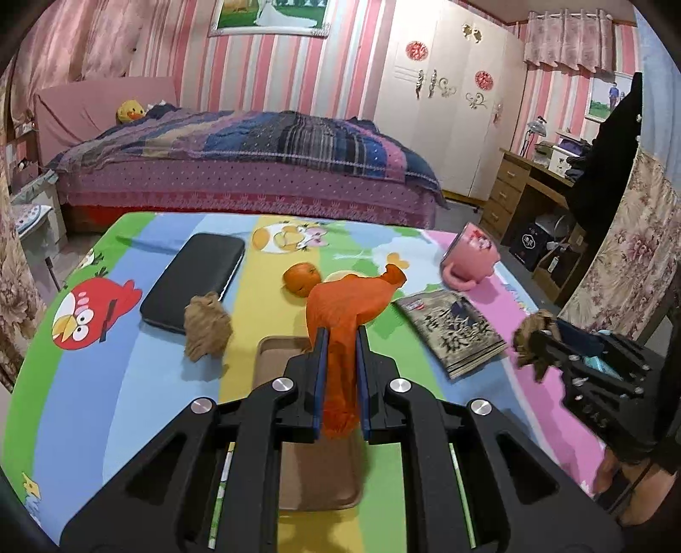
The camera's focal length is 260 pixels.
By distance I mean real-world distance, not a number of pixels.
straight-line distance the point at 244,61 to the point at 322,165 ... 233.3 cm
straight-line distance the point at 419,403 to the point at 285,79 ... 306.5 cm
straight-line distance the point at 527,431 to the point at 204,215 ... 52.5 cm
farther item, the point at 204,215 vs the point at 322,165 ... the point at 322,165
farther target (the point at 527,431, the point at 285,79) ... the point at 285,79
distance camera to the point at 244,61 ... 202.6 cm
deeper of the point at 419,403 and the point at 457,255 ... the point at 457,255
